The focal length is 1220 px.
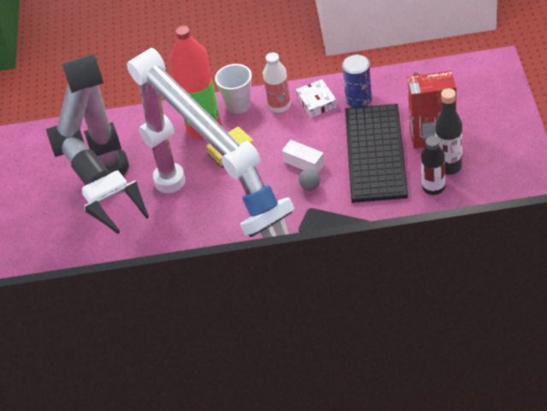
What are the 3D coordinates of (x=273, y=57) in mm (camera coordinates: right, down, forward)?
(1, -353, 2926)

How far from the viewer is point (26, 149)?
304.4 cm

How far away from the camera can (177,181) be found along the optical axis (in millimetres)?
2869

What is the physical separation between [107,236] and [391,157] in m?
0.685

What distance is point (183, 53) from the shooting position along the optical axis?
2811mm

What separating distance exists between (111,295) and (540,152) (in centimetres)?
107.5

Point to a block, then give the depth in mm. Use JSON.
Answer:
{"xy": [302, 157], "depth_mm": 2863}

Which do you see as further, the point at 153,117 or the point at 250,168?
the point at 153,117

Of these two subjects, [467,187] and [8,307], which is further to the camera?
[467,187]

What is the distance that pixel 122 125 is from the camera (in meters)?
3.061

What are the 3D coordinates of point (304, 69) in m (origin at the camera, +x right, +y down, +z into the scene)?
(0.109, -0.472, 4.258)

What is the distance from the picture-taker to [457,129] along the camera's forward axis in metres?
2.726

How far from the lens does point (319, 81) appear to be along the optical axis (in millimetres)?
3042

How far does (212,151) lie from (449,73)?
0.588 meters

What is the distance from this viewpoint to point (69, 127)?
2.686 metres

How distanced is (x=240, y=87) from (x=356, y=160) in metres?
0.342

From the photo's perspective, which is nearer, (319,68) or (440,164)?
(440,164)

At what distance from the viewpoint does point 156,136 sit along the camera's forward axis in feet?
9.033
